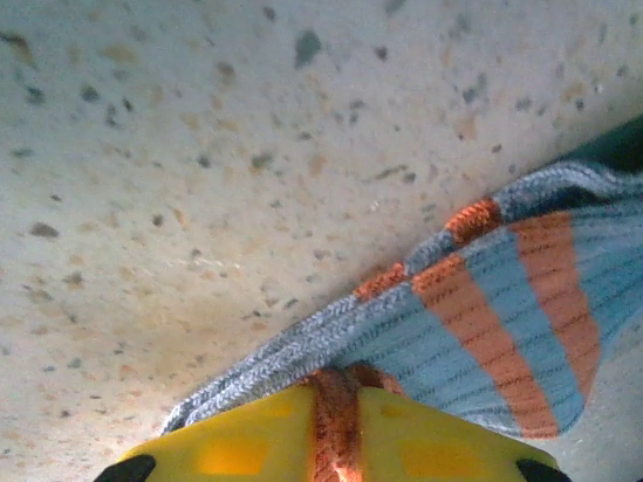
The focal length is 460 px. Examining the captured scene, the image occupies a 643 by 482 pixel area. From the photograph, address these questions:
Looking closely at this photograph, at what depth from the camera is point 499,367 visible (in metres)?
0.104

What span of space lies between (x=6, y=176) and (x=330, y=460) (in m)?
0.074

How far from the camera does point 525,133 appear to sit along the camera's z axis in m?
0.076

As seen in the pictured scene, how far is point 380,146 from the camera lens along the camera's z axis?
0.067m

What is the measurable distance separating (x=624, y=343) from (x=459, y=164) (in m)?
0.143

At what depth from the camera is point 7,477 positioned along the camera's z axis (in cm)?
9.1

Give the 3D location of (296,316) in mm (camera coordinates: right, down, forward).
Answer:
(-5, 15, 88)

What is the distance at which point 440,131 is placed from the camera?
0.228ft

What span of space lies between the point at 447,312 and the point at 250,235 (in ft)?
0.141

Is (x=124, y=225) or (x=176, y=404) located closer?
(x=124, y=225)

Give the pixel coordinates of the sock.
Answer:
(504, 315)

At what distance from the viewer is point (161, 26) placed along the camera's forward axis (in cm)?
4.7

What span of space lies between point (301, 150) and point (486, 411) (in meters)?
0.088

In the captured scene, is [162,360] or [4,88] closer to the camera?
[4,88]

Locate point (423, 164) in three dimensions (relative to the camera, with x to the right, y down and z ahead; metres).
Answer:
(0.016, -0.012, 0.073)

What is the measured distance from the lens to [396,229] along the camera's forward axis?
81 mm

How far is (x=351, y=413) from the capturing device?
0.274ft

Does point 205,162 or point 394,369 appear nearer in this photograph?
point 205,162
